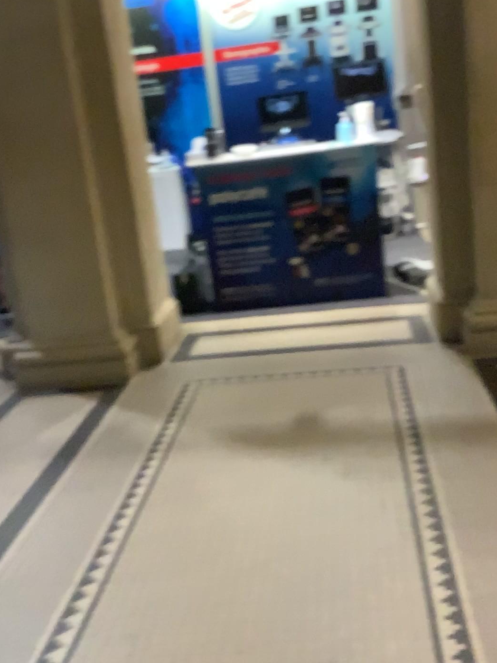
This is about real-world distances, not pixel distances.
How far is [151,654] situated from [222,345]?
2.66 m

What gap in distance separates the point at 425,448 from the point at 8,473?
1811 mm

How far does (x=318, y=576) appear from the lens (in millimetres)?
2468

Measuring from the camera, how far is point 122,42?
4.36 metres

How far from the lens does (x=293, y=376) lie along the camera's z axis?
419 cm

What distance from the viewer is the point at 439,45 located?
3997mm

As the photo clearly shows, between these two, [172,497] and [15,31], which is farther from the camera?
[15,31]

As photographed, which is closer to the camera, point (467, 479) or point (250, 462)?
point (467, 479)

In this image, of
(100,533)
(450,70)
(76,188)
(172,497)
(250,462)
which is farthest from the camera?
(76,188)

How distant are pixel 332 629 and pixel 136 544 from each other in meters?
0.84

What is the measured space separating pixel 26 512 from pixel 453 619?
1.70 metres

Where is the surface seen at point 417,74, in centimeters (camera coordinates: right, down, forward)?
(93, -141, 417)

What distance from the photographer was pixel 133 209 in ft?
14.9

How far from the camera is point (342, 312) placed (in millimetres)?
4773

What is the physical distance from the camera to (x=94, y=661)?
7.26 feet

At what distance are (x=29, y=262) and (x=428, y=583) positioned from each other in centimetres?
291

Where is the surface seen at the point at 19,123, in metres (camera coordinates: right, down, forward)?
(-1.27, -1.15, 4.19)

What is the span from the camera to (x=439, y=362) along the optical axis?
4.14 metres

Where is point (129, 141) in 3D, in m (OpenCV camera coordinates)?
(-0.70, -1.11, 4.45)

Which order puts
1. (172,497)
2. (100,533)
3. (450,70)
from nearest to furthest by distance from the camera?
1. (100,533)
2. (172,497)
3. (450,70)

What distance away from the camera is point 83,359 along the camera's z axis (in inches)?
180

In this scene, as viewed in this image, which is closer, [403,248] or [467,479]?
[467,479]

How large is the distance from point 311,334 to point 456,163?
4.30ft
